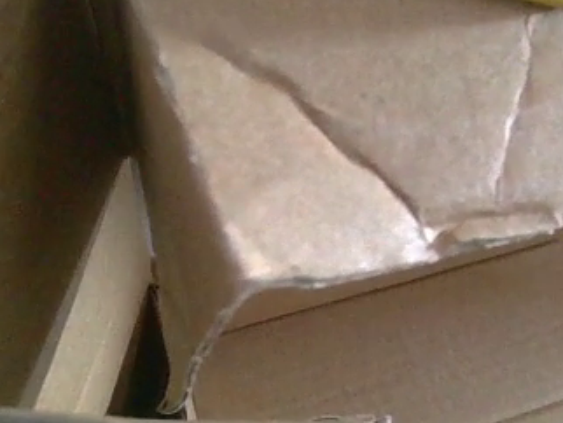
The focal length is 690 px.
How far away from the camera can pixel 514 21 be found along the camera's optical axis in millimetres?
65

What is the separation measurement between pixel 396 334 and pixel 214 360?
0.054m

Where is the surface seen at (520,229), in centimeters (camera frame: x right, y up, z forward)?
(2.1, -0.2, 5.9)

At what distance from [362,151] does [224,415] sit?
0.142m

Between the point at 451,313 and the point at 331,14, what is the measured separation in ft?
0.519

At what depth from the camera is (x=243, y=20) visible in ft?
0.199

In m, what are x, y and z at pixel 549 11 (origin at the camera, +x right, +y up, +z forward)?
(0.026, 0.019, 0.067)

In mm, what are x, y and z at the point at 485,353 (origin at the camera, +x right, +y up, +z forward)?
(60, -42, 199)

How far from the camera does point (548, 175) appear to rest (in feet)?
0.200

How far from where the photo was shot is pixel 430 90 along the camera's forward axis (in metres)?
0.061

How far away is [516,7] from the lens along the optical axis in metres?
0.066

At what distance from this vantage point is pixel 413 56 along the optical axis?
2.45 inches

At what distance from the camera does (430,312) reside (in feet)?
0.674

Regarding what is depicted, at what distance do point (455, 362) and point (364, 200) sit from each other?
6.04 inches

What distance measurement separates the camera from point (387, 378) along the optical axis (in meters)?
0.194

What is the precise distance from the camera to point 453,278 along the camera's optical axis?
0.694 ft
